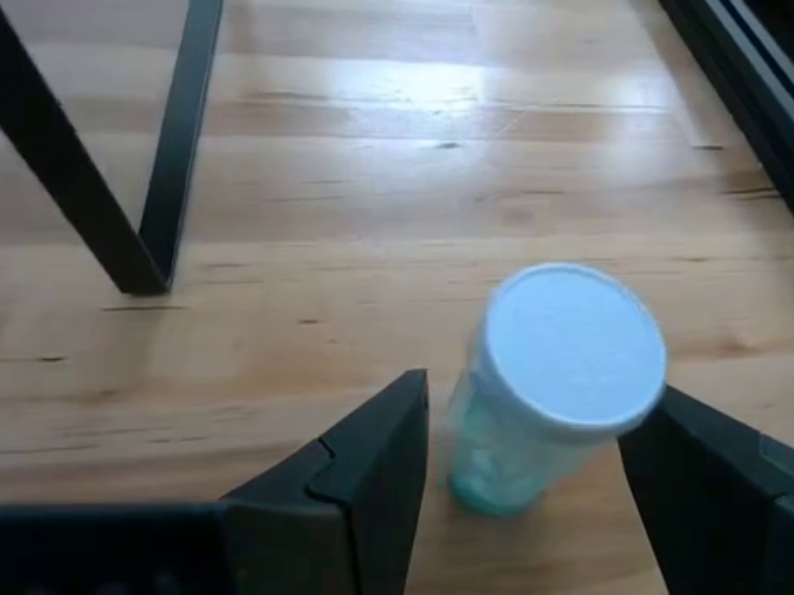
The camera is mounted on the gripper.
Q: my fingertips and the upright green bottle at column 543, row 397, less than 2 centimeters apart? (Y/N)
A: N.
